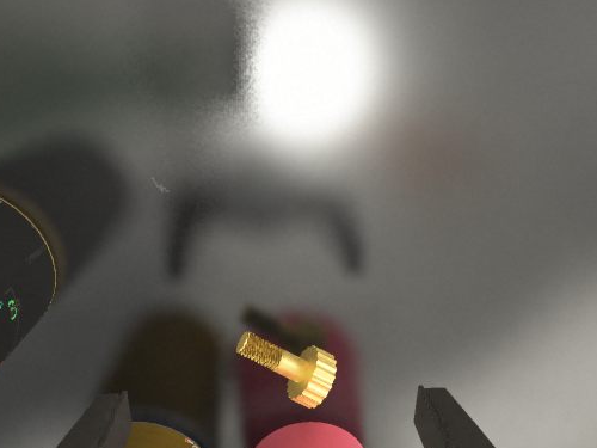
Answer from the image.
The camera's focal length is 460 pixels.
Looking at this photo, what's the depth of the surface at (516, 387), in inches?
Around 8.5 inches.
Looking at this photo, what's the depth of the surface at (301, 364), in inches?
Around 7.3 inches.
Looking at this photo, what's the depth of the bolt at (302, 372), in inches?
Around 7.3 inches.
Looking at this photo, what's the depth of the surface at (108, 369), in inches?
Around 7.7 inches.
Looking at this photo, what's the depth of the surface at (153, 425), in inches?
Around 7.9 inches.
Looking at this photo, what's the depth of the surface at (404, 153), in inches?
Around 7.0 inches.
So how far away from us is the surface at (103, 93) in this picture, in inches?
Around 6.3 inches.
